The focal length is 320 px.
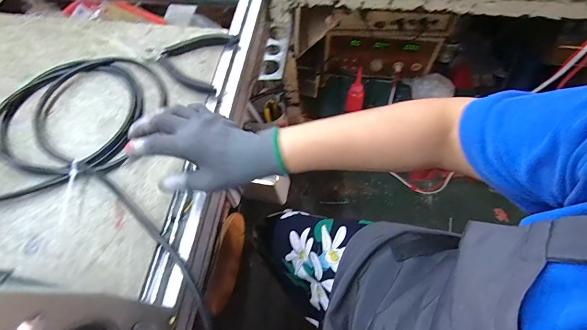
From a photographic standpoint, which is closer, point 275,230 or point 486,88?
point 275,230

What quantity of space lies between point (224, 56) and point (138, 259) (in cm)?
33.3

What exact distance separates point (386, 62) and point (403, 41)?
0.256ft

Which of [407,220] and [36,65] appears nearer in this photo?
[36,65]

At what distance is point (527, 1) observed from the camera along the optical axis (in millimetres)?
567

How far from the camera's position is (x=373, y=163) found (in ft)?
1.172

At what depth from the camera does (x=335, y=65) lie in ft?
3.245

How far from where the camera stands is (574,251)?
19.5cm

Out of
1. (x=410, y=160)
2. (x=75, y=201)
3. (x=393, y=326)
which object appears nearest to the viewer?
(x=410, y=160)

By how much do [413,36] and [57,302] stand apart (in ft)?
3.092

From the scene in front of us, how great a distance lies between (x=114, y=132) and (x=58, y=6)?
0.650m

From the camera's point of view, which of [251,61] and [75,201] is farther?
[251,61]

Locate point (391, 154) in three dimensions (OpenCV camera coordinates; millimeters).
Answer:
(107, -11, 348)

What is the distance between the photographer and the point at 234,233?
0.980m

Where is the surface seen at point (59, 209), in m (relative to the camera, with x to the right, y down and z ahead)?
(-0.306, 0.058, 0.417)

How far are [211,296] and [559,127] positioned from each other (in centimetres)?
82.1

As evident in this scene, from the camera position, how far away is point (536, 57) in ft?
2.658

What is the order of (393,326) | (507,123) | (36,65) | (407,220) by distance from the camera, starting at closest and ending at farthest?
(507,123) < (393,326) < (36,65) < (407,220)

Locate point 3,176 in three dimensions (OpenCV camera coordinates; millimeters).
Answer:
(-397, 16, 437)

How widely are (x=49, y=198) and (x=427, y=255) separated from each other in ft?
1.690

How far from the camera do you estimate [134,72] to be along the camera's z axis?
20.34 inches

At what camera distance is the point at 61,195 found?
1.396ft

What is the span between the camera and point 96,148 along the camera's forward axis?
0.454 meters
